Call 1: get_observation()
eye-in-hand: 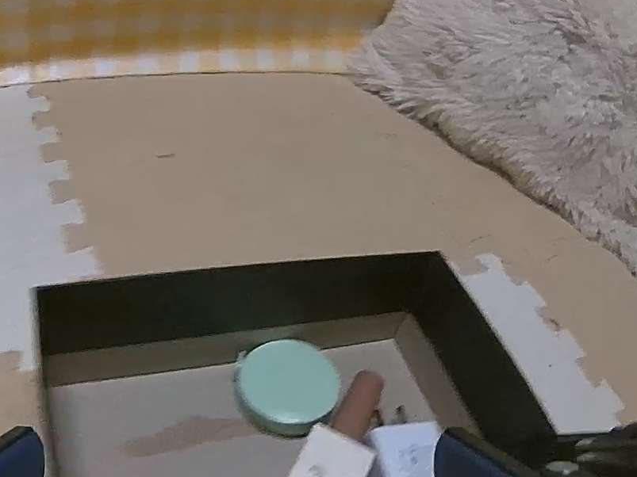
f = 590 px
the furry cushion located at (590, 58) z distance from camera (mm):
396
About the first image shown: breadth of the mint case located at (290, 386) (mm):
51
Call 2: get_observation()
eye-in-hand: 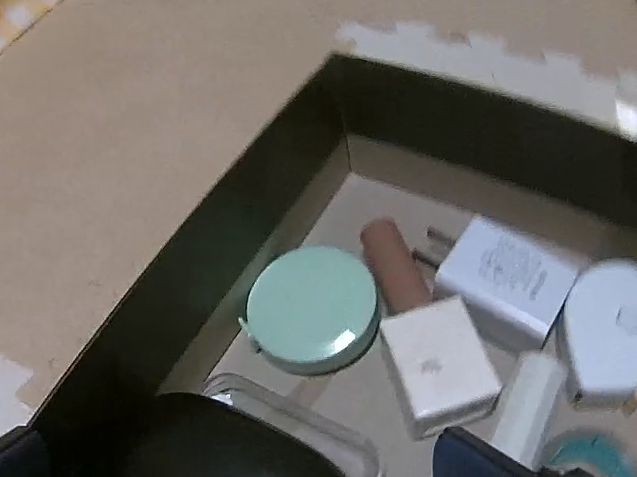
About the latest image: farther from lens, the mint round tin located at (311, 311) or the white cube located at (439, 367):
mint round tin
